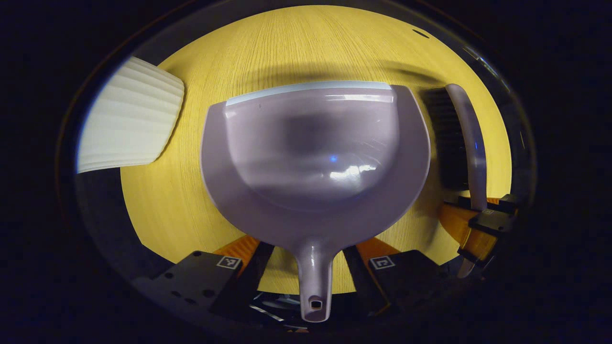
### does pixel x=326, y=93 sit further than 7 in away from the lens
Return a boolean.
false

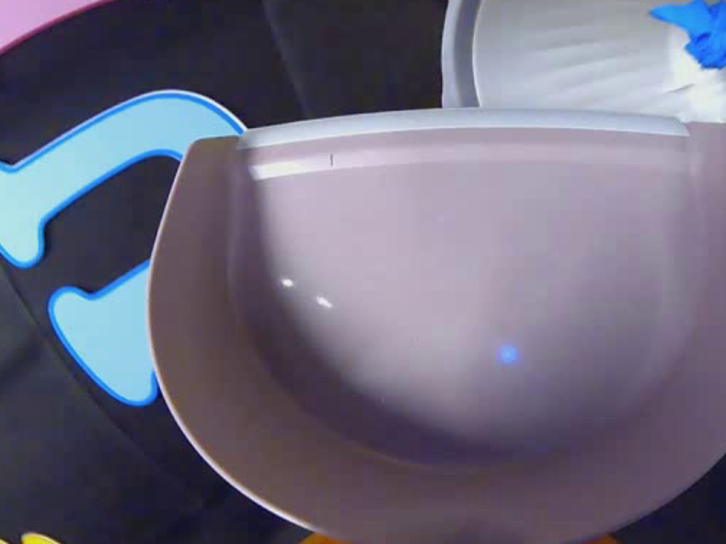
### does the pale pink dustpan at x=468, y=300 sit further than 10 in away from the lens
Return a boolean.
false

